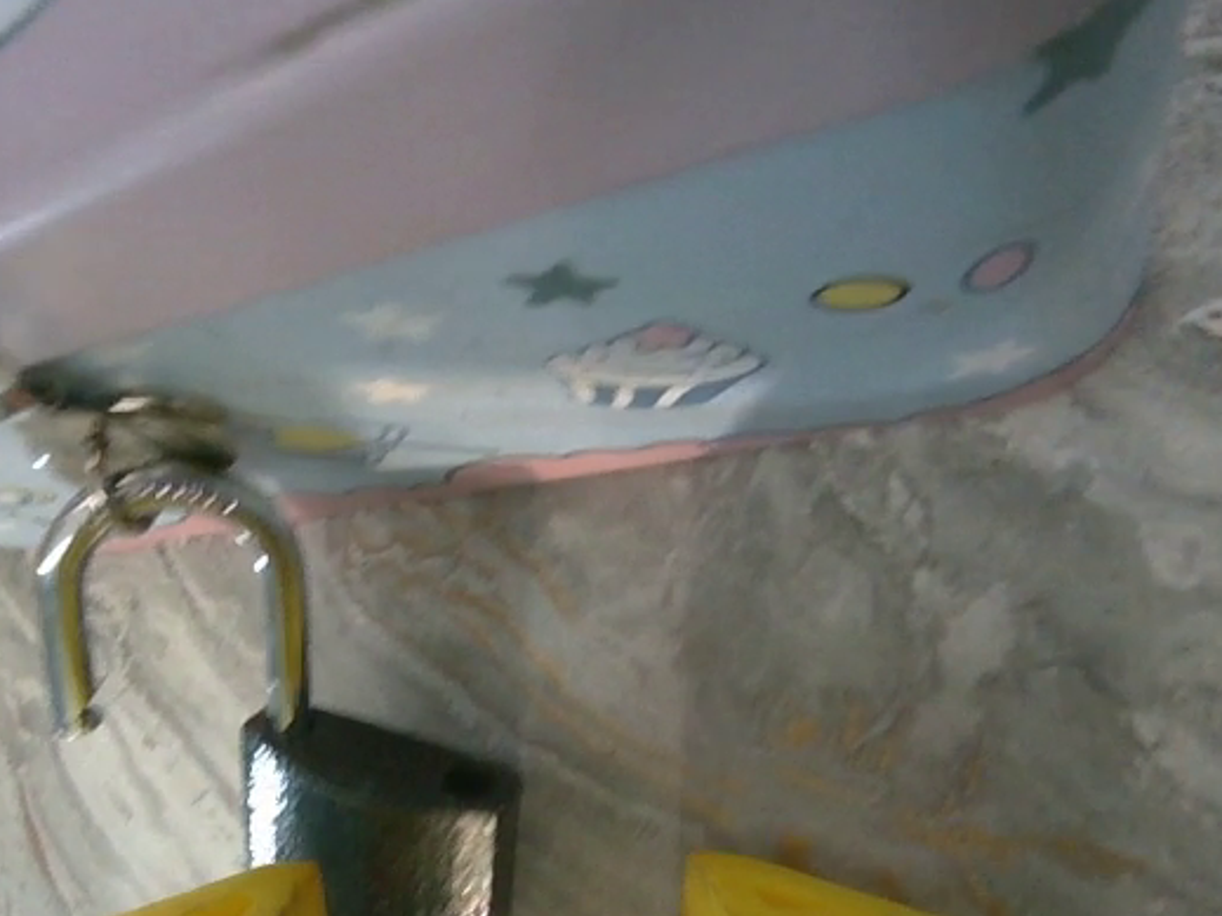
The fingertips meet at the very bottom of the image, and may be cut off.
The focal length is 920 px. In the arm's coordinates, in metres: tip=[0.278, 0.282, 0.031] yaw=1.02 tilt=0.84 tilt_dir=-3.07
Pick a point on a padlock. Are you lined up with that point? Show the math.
Padlock: pixel (406, 822)
Going straight down, the gripper lands at: (570, 885)
Offset right in the picture ≈ -0.011 m
Offset up in the picture ≈ 0.008 m
Picture right, in the arm's axes = (cos(yaw), sin(yaw)) = (cos(1.02), sin(1.02)) = (0.523, 0.852)
Picture up, in the arm's axes = (-sin(yaw), cos(yaw)) = (-0.852, 0.523)
Move = offset right × picture right + offset up × picture up = -0.011 × (0.523, 0.852) + 0.008 × (-0.852, 0.523) = (-0.013, -0.005) m
New position = tip + move = (0.278, 0.282) + (-0.013, -0.005) = (0.265, 0.277) m
Distance to move = √((-0.013)² + (-0.005)²) = 0.014 m
Lined up (within 0.02 m)? 0.014 < 0.02, so yes
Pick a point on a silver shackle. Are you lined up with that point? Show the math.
Silver shackle: pixel (111, 507)
Going straight down, the gripper lands at: (570, 885)
Offset right in the picture ≈ -0.024 m
Offset up in the picture ≈ 0.038 m
Picture right, in the arm's axes = (cos(yaw), sin(yaw)) = (cos(1.02), sin(1.02)) = (0.523, 0.852)
Picture up, in the arm's axes = (-sin(yaw), cos(yaw)) = (-0.852, 0.523)
Move = offset right × picture right + offset up × picture up = -0.024 × (0.523, 0.852) + 0.038 × (-0.852, 0.523) = (-0.045, -0.001) m
New position = tip + move = (0.278, 0.282) + (-0.045, -0.001) = (0.233, 0.281) m
Distance to move = √((-0.045)² + (-0.001)²) = 0.045 m
Lined up (within 0.02 m)? 0.045 ≥ 0.02, so no
